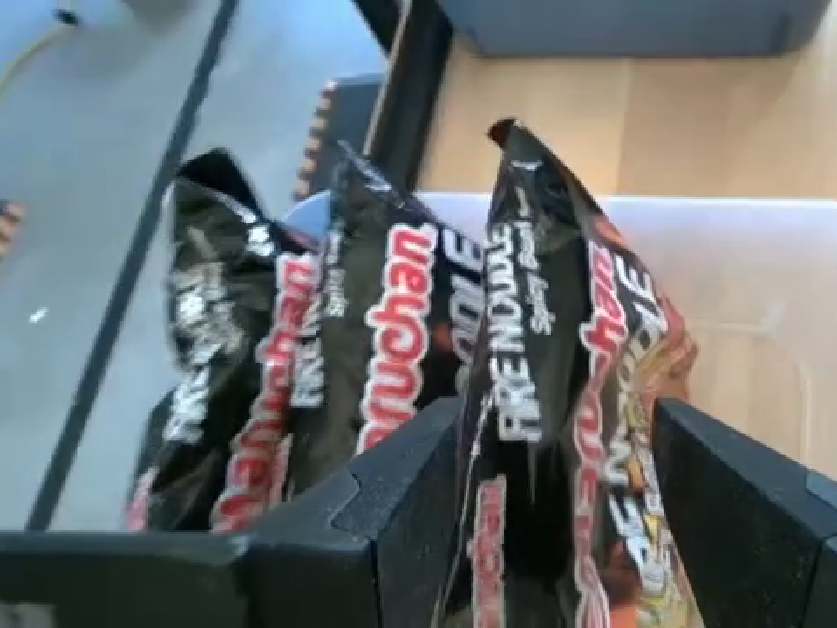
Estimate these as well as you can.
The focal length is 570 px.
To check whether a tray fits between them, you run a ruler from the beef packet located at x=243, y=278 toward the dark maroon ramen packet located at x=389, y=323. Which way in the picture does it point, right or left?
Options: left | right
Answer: right
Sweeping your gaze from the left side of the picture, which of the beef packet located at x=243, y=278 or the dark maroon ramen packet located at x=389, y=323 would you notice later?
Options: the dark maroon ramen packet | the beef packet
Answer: the dark maroon ramen packet
